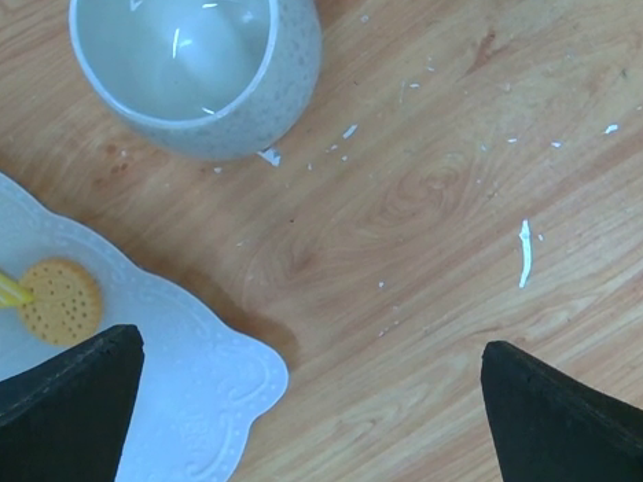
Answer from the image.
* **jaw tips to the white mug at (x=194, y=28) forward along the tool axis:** 19.2 centimeters
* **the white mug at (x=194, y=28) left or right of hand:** Left
